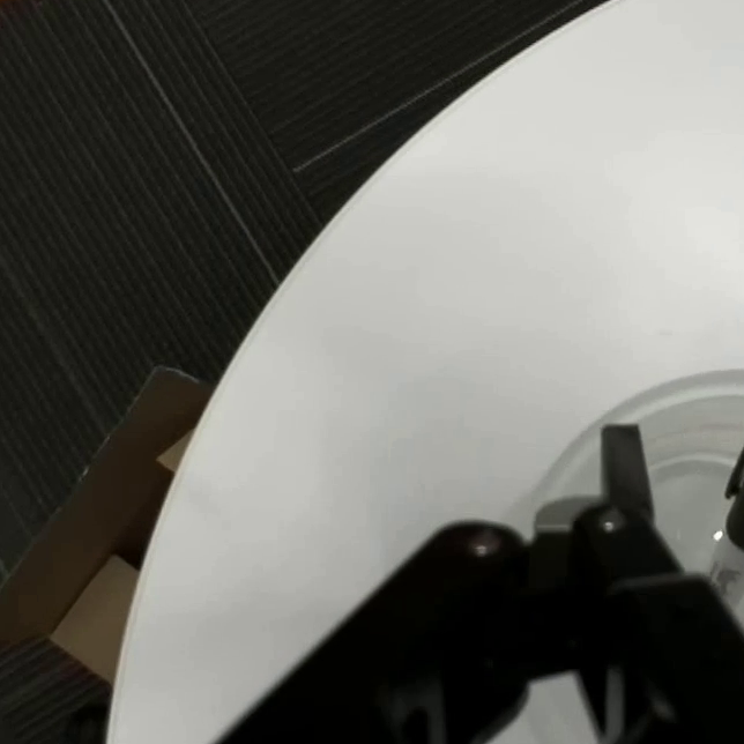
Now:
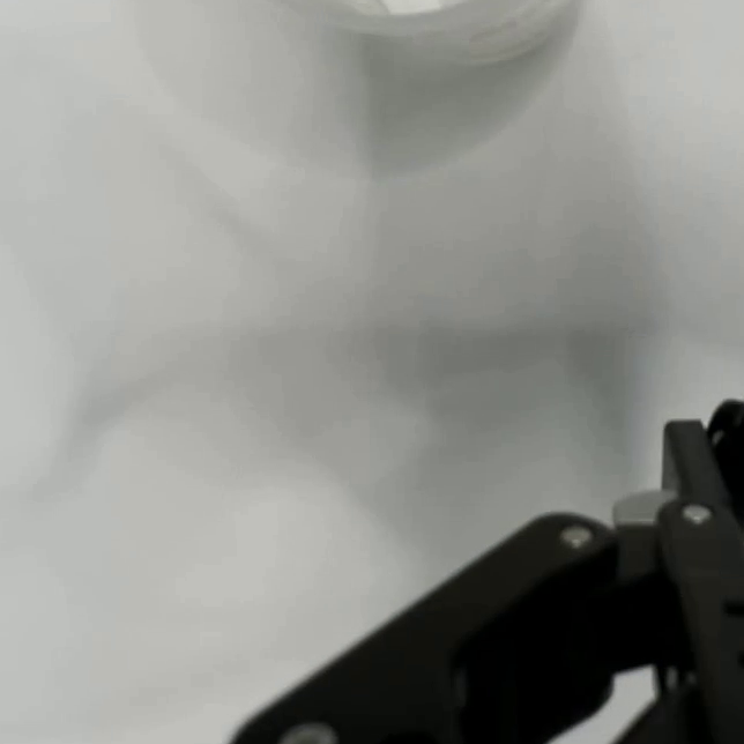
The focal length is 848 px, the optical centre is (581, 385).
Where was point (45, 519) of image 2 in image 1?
out of view
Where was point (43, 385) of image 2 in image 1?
out of view
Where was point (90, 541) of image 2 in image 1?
out of view
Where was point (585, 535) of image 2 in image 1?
on the gripper
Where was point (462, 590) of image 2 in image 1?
on the gripper
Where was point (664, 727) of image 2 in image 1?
on the gripper
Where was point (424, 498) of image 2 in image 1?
out of view
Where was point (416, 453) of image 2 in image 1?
out of view
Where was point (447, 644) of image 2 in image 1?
on the gripper
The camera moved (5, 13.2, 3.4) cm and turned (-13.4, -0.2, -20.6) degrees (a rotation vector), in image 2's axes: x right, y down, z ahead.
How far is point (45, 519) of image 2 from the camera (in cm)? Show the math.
Same point in image 1: out of view, so can't triangulate
Depth: about 29.0 cm
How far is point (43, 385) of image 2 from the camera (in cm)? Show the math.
Same point in image 1: out of view, so can't triangulate
Depth: about 27.9 cm
